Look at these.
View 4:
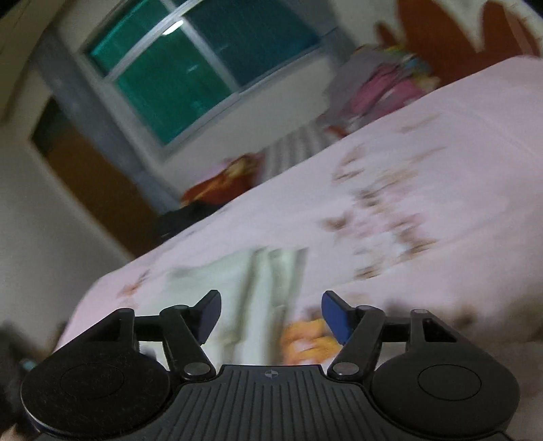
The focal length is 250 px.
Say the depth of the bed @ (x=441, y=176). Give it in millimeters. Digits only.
256
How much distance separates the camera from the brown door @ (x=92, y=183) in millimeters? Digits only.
2018
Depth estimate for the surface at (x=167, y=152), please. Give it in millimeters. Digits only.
1921
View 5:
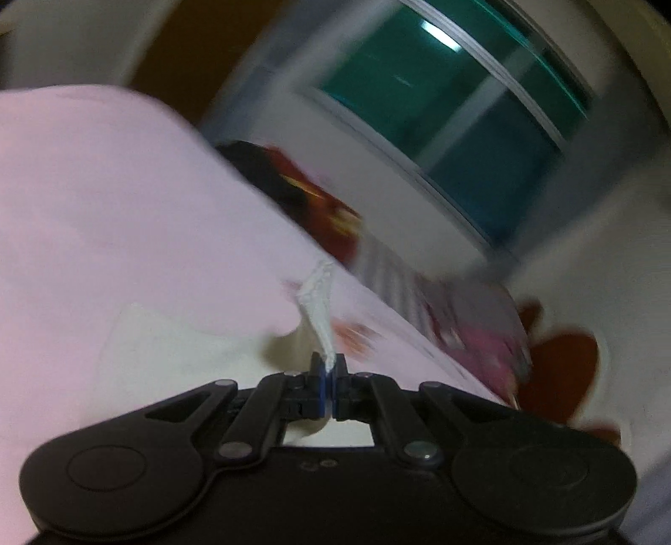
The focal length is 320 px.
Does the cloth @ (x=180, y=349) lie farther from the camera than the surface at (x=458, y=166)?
Nope.
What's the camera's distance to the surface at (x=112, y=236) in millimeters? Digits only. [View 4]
2398
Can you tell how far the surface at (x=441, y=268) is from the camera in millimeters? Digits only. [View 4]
185
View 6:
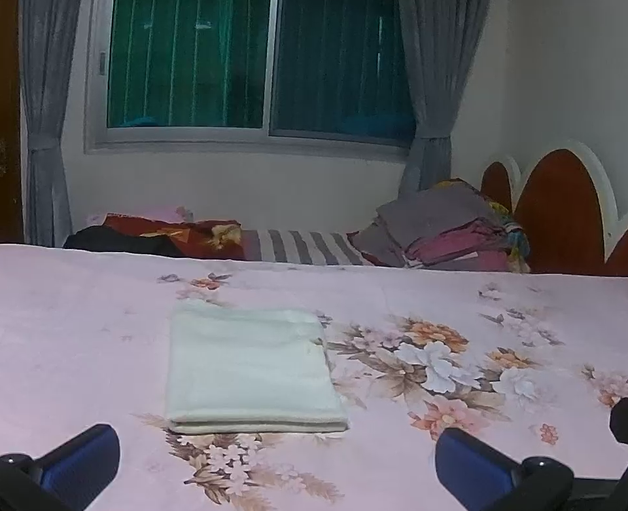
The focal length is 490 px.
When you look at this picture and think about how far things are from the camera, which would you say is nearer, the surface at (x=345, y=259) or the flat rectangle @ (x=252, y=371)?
flat rectangle @ (x=252, y=371)
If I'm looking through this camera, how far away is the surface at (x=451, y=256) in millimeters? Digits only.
1823
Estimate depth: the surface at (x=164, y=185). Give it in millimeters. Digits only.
2258
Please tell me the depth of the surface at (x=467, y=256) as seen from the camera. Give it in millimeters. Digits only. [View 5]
1877
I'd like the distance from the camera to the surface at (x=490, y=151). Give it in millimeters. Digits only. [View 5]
1645
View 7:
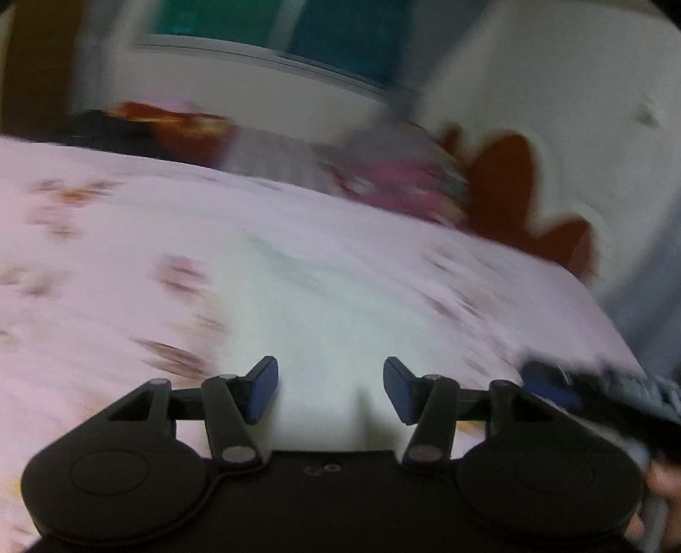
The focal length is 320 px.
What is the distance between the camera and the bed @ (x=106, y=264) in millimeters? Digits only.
256
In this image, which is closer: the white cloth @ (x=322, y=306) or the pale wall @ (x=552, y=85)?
white cloth
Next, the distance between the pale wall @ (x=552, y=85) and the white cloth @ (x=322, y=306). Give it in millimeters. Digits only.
1600
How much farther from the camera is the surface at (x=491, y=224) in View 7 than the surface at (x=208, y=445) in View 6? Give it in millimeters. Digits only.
902
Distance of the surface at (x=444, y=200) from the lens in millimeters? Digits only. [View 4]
230
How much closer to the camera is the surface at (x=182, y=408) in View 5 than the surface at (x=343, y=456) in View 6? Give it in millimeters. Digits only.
349
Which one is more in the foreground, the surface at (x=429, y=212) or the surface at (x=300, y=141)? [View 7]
surface at (x=429, y=212)
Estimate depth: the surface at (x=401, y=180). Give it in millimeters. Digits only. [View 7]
1323
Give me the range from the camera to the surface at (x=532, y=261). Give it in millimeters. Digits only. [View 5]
1785
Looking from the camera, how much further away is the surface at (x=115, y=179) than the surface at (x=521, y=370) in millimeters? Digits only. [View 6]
1561
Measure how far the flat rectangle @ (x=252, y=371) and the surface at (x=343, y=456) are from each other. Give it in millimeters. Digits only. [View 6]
143
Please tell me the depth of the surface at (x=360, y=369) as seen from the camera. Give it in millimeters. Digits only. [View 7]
282
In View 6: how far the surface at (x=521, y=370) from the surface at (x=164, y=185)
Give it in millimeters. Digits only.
1971
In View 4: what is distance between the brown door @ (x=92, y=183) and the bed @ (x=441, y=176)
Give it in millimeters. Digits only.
2688
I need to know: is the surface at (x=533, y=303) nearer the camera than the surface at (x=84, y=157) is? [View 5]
Nope.
